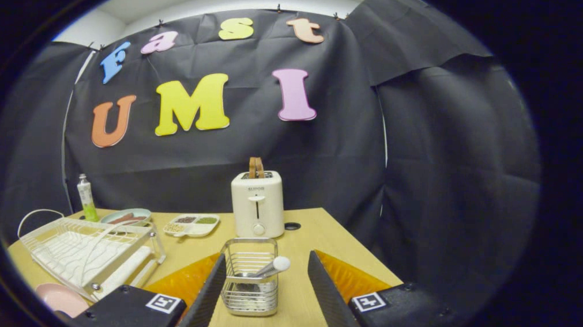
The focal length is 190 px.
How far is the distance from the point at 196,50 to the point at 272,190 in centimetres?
93.0

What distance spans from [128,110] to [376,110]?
1263 mm

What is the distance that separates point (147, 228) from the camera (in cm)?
27.1

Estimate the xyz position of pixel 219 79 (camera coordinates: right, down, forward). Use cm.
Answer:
(-31.4, -45.9, 73.2)

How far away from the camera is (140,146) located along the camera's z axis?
649 mm

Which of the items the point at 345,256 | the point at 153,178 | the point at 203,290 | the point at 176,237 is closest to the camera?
the point at 203,290

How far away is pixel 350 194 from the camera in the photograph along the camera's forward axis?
0.83 metres

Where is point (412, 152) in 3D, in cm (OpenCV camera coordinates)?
(53.3, -6.9, 68.4)

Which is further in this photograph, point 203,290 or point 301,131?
point 301,131

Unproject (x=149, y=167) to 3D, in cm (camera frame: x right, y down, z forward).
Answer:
(-63.2, 0.4, 65.8)

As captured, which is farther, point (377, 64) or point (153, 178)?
point (377, 64)

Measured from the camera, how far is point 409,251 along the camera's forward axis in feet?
2.04

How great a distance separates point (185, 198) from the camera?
0.69 metres

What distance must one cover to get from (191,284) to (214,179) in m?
0.69

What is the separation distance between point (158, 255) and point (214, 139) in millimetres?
574

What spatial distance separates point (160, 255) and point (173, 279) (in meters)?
0.31

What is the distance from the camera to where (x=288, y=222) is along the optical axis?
532mm

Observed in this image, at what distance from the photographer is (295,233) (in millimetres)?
460

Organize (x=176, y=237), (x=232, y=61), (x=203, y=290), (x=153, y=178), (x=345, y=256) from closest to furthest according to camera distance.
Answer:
(x=203, y=290) → (x=345, y=256) → (x=176, y=237) → (x=153, y=178) → (x=232, y=61)

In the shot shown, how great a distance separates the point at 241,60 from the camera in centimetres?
74.8

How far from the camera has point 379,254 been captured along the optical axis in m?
0.81

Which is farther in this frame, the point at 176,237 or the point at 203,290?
the point at 176,237

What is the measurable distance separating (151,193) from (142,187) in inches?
2.45
